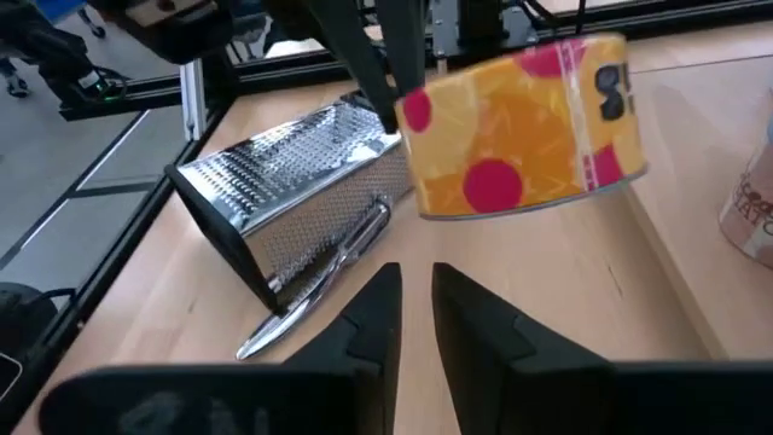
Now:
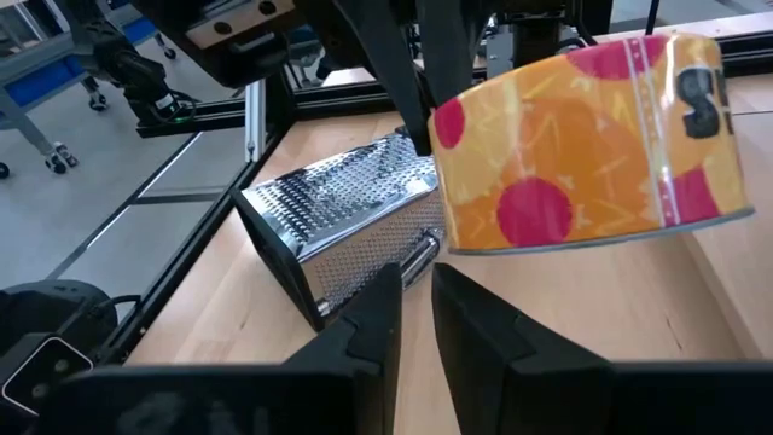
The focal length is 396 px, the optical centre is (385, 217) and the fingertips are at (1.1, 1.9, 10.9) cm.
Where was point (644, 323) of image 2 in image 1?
[589, 272]
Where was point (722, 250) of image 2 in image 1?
[655, 194]
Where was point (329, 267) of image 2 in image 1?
[276, 240]
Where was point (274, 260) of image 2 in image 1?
[220, 239]
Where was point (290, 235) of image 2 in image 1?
[232, 210]
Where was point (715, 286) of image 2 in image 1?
[649, 231]
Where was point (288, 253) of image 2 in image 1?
[230, 228]
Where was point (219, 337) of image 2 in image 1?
[165, 325]
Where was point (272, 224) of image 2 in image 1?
[213, 200]
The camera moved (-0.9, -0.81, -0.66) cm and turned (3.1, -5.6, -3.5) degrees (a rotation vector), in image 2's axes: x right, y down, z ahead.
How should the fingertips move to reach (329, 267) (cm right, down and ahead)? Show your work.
Same point in image 1: (276, 240)
Lens distortion: small
With the camera's turn undone = (276, 240) rotated by (-3.1, 5.6, 3.5) degrees = (314, 255)
Shift in x = 314 - 329 = -15 px
Pixels from centre = 314 - 385 = -71 px
Depth = (focal length * move right - pixels from centre * move ahead) / shift = (396 * (-0.9) - (-71) * (-0.66)) / (-15) = (-356.4 - 46.86) / (-15) = -403.26 / (-15) = 26.9 cm
Right of the camera = (x - centre x) * depth / focal length = (329 - 385) * 26.9 / 396 = -3.8 cm
Down from the camera = (y - centre y) * depth / focal length = (267 - 217) * 26.9 / 396 = 3.4 cm
From the fingertips = (right, down, depth) - fingertips = (-3.8, 3.4, 26.9) - (1.1, 1.9, 10.9) = (-4.9, 1.5, 16.0) cm
Between the fingers? no
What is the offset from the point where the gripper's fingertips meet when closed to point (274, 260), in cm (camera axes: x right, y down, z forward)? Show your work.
Same point in image 1: (220, 239)
Lens distortion: small, but the shift is too small to rely on once the turn is undone
Depth by eye ~ 30.7 cm
Right of the camera = (x - centre x) * depth / focal length = (274 - 385) * 30.7 / 396 = -8.6 cm
Down from the camera = (y - centre y) * depth / focal length = (260 - 217) * 30.7 / 396 = 3.3 cm
From the fingertips = (right, down, depth) - fingertips = (-8.6, 3.3, 30.7) - (1.1, 1.9, 10.9) = (-9.7, 1.4, 19.8) cm
Between the fingers? no
